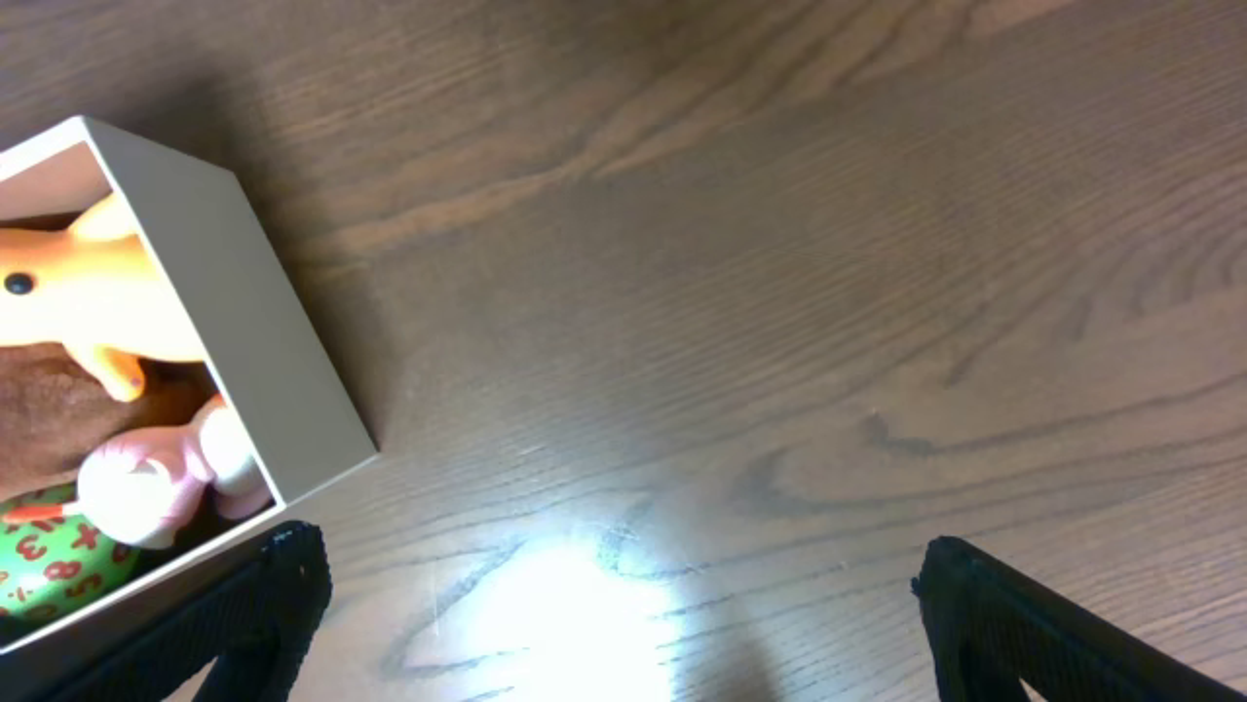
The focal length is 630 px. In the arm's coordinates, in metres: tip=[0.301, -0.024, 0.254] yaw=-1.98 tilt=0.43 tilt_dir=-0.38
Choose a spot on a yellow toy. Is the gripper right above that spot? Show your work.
Yellow toy: at (88, 299)
Going straight down, the gripper lands at: (626, 412)
Error right in the picture ≈ -0.253 m
Error up in the picture ≈ 0.057 m
Picture right, in the arm's axes = (cos(yaw), sin(yaw)) = (cos(-1.98), sin(-1.98)) = (-0.398, -0.917)
Picture up, in the arm's axes = (-sin(yaw), cos(yaw)) = (0.917, -0.398)
Move = error right * picture right + error up * picture up = -0.253 * (-0.398, -0.917) + 0.057 * (0.917, -0.398) = (0.153, 0.209) m
Goal = tip + move = (0.301, -0.024) + (0.153, 0.209) = (0.454, 0.185) m
Length of the move = sqrt(0.153^2 + 0.209^2) = 0.259 m
Lined up (within 0.02 m)? 0.259 >= 0.02, so no
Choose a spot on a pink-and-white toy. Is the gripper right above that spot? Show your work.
Pink-and-white toy: at (149, 474)
Going straight down, the gripper lands at: (626, 412)
Error right in the picture ≈ -0.220 m
Error up in the picture ≈ -0.025 m
Picture right, in the arm's axes = (cos(yaw), sin(yaw)) = (cos(-1.98), sin(-1.98)) = (-0.398, -0.917)
Picture up, in the arm's axes = (-sin(yaw), cos(yaw)) = (0.917, -0.398)
Move = error right * picture right + error up * picture up = -0.220 * (-0.398, -0.917) + (-0.025) * (0.917, -0.398) = (0.065, 0.212) m
Goal = tip + move = (0.301, -0.024) + (0.065, 0.212) = (0.366, 0.188) m
Length of the move = sqrt(0.065^2 + 0.212^2) = 0.222 m
Lined up (within 0.02 m)? 0.222 >= 0.02, so no
